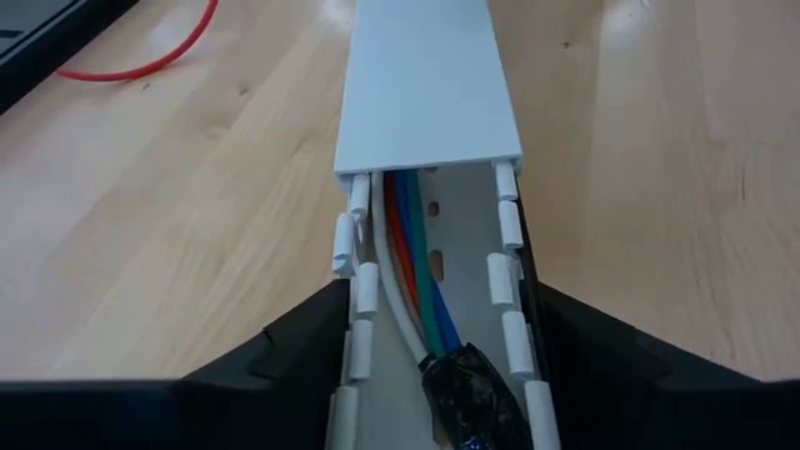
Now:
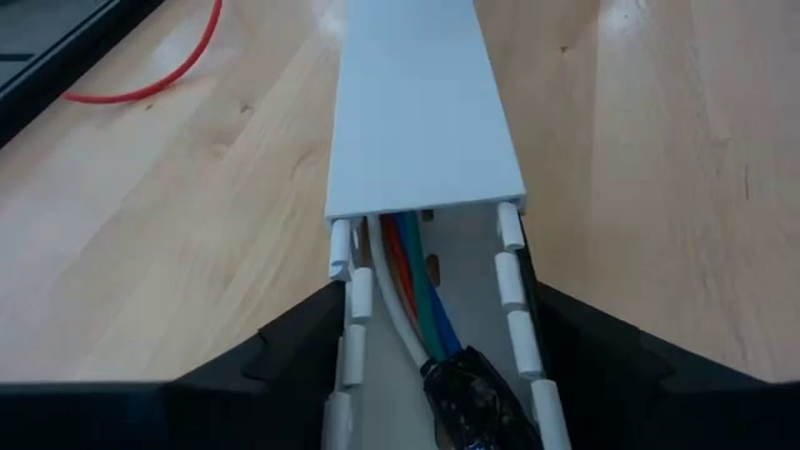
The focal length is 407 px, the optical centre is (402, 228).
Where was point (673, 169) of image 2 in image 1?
[671, 168]
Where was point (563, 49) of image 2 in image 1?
[565, 45]
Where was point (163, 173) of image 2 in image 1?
[158, 153]
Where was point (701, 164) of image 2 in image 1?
[699, 165]
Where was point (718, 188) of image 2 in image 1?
[714, 189]
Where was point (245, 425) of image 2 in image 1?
on the gripper
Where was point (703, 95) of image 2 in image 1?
[703, 97]
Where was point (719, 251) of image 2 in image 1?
[713, 252]
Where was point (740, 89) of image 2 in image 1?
[741, 92]
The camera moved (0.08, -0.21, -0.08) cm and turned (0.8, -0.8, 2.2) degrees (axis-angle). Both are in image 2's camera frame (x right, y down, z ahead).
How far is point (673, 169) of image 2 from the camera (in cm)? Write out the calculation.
Same point in image 1: (671, 168)
Lens distortion: small
Without the rotation = (671, 168) rotated by (-0.8, 0.8, -2.2) degrees = (676, 163)
Parallax in y = 163 - 169 = -6 px, too small to triangulate
Depth by eye ≈ 15.6 cm
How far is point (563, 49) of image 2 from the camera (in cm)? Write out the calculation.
Same point in image 1: (565, 45)
Lens distortion: small
Without the rotation = (565, 45) rotated by (-0.8, 0.8, -2.2) degrees = (564, 45)
Parallax in y = 45 - 49 = -4 px, too small to triangulate
Depth by eye ≈ 20.9 cm
